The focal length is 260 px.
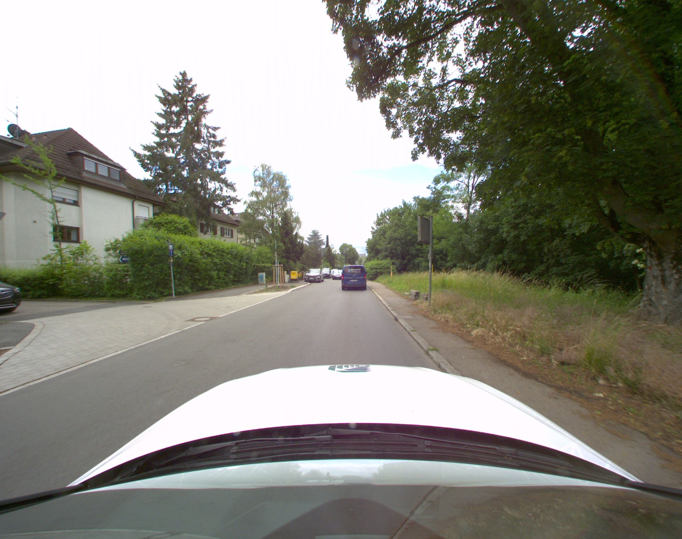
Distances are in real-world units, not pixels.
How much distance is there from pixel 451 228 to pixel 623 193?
19.7 metres

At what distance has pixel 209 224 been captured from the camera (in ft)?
102

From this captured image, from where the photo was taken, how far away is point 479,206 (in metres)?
8.98

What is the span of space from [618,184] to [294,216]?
33453mm

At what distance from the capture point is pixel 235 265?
2127cm

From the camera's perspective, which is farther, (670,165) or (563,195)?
(563,195)

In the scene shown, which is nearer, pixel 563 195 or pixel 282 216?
pixel 563 195

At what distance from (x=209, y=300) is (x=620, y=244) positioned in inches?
607

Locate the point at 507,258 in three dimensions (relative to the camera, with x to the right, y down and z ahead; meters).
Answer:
(11.38, -0.66, 17.94)

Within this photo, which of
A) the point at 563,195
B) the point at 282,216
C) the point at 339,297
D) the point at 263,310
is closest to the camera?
the point at 563,195

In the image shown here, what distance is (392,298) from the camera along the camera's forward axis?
41.5ft

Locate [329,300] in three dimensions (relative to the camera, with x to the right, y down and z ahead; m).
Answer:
(-0.82, 1.60, 12.82)

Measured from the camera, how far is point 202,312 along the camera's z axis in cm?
937

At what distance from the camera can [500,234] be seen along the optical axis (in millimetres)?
18214

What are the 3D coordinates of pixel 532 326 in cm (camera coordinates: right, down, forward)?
(326, 100, 446)

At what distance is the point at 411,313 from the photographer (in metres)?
8.26

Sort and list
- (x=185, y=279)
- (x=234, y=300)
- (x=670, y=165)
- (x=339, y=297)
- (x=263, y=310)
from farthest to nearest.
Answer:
(x=185, y=279), (x=339, y=297), (x=234, y=300), (x=263, y=310), (x=670, y=165)

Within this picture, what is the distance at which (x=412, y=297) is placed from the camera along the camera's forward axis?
12.1 m

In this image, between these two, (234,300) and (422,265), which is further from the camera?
(422,265)

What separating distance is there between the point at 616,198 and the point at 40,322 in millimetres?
15011

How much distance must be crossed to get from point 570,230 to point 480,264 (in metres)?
6.21

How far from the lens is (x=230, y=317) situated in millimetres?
8297

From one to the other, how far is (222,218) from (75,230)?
19501mm
